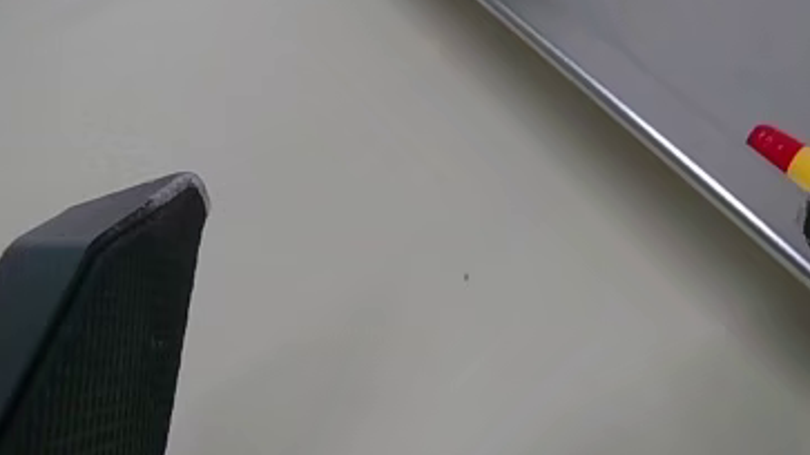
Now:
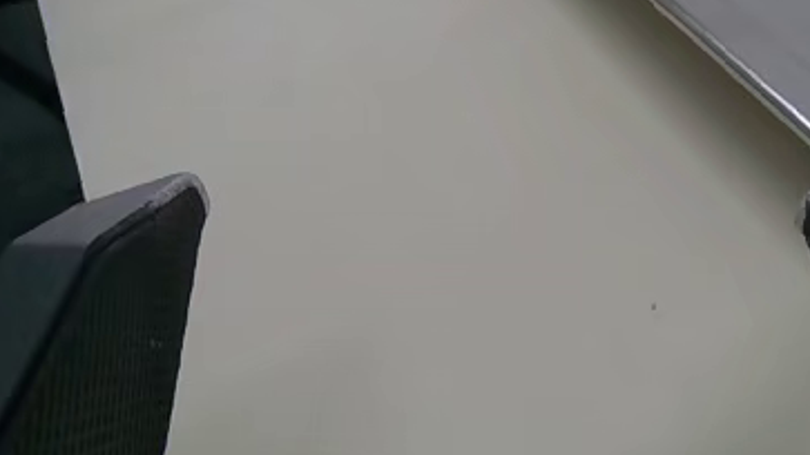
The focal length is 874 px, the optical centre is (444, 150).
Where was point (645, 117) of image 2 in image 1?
[465, 90]
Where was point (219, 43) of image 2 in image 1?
[52, 59]
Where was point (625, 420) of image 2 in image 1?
[446, 379]
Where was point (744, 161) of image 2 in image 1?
[555, 123]
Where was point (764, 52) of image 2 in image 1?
[557, 18]
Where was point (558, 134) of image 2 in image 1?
[384, 116]
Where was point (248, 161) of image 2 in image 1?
[83, 174]
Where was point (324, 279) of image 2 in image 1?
hidden
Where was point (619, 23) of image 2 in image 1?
[441, 2]
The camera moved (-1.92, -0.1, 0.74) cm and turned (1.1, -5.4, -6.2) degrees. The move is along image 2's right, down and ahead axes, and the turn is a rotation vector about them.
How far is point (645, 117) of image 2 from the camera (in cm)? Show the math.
In image 1: (465, 90)
Lens distortion: small
With the camera's turn undone = (465, 90) rotated by (-1.1, 5.4, 6.2) degrees = (553, 114)
Parallax in x = 553 - 645 = -92 px
Pixels from centre = 553 - 444 = 109 px
Depth = (focal length × move right - pixels from centre × move ahead) / parallax = (874 × (-1.92) - 109 × 0.74) / (-92) = (-1678.08 - 80.66) / (-92) = -1758.74 / (-92) = 19.1 cm
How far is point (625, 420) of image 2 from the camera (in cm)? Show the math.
In image 1: (446, 379)
Lens distortion: small
With the camera's turn undone = (446, 379) rotated by (-1.1, 5.4, 6.2) degrees = (503, 401)
Parallax in x = 503 - 625 = -122 px
Pixels from centre = 503 - 444 = 59 px
Depth = (focal length × move right - pixels from centre × move ahead) / parallax = (874 × (-1.92) - 59 × 0.74) / (-122) = (-1678.08 - 43.66) / (-122) = -1721.74 / (-122) = 14.1 cm
